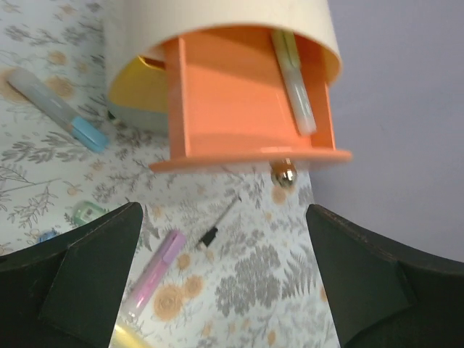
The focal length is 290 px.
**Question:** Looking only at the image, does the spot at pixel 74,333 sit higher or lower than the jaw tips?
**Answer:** lower

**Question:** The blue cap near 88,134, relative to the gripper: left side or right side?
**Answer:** left

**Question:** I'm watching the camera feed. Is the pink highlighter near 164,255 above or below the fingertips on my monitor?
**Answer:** below

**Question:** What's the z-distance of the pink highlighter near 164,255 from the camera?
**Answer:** 0.368 m

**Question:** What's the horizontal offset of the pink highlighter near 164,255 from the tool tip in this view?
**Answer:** left 0.079 m

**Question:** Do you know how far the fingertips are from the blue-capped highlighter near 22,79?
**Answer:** 0.291 m

